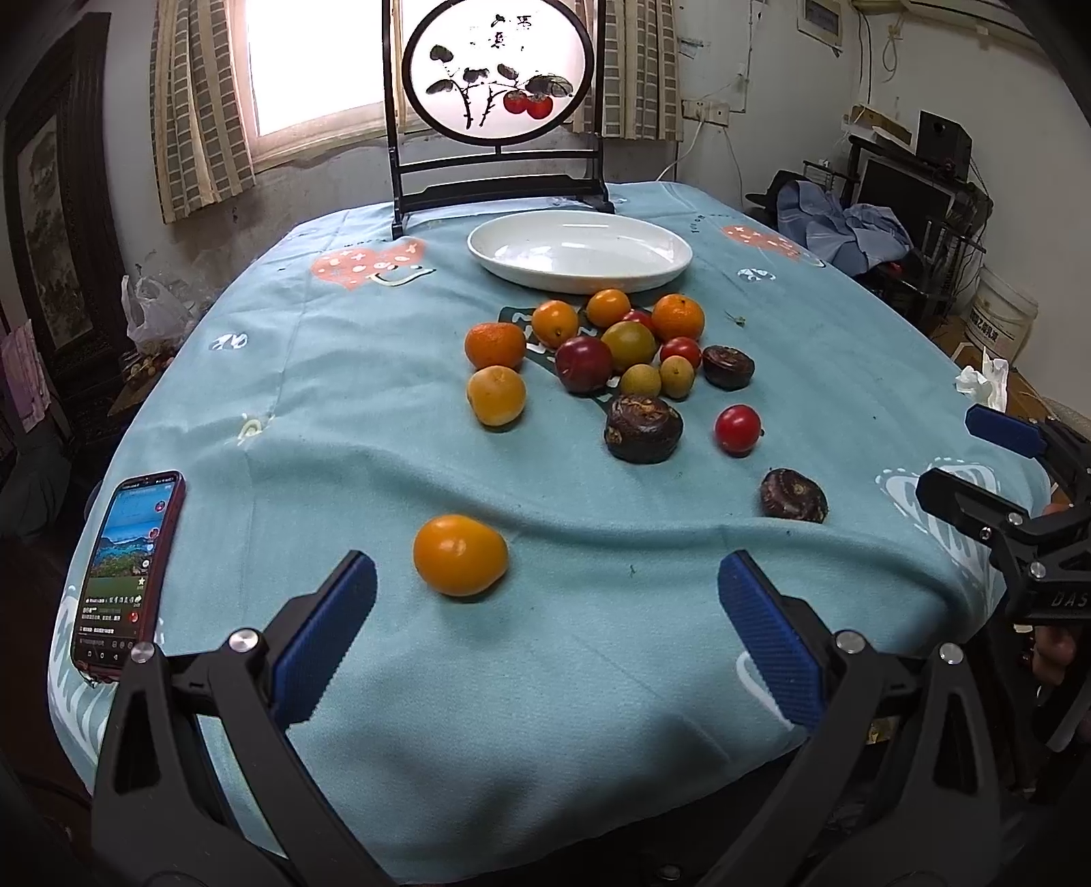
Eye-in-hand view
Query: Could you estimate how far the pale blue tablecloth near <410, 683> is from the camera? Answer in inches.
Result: 5.5 in
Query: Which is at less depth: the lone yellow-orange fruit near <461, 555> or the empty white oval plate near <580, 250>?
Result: the lone yellow-orange fruit
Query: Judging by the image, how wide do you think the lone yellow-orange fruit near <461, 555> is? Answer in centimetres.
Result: 4.2 cm
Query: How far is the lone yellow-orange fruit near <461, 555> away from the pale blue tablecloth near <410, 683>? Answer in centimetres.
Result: 6.0 cm
